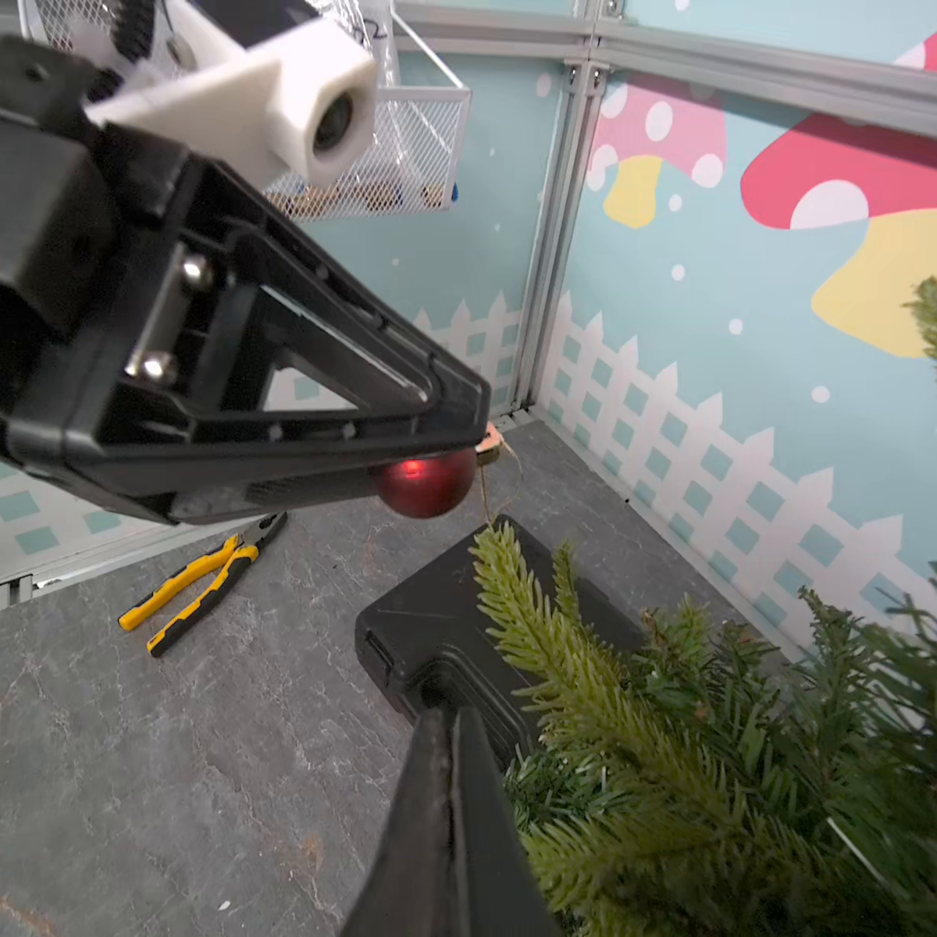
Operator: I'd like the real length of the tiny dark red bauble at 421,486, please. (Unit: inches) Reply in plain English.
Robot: I'd guess 0.9 in.
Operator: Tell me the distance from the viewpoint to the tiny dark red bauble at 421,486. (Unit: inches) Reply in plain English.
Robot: 5.1 in, roughly.
